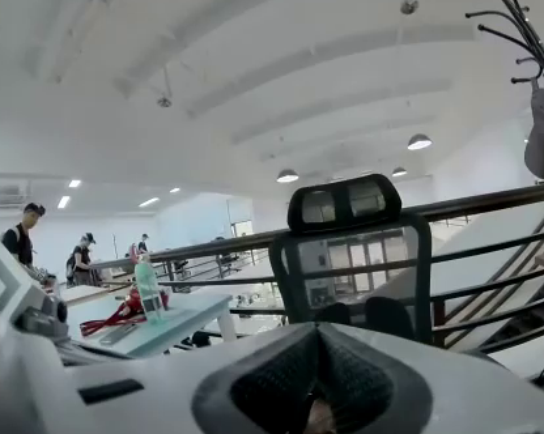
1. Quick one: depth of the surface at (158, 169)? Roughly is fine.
The depth of the surface at (158, 169) is 4.61 meters.
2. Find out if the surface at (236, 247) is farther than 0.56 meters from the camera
Yes
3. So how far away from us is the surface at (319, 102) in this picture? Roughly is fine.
The z-distance from the camera to the surface at (319, 102) is 3.76 meters.
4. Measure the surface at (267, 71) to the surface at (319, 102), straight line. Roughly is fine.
Taking depth into account, the surface at (267, 71) and the surface at (319, 102) are 1.34 meters apart.
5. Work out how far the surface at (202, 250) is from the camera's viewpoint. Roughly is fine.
In camera coordinates, the surface at (202, 250) has a depth of 1.16 meters.
